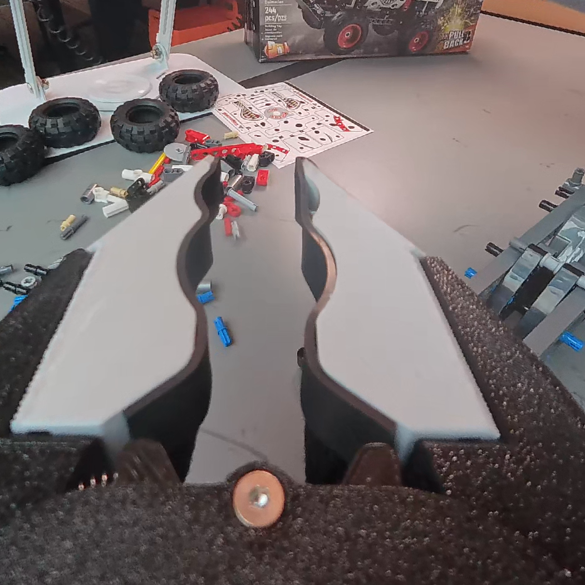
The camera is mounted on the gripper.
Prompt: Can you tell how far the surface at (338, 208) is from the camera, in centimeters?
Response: 10.9

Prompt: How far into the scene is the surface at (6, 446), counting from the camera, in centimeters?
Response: 6.3

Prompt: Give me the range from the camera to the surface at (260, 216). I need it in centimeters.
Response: 30.5

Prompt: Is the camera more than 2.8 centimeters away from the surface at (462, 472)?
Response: yes

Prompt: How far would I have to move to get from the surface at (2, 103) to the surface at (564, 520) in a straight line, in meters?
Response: 0.504

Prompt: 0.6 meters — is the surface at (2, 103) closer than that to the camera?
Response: yes

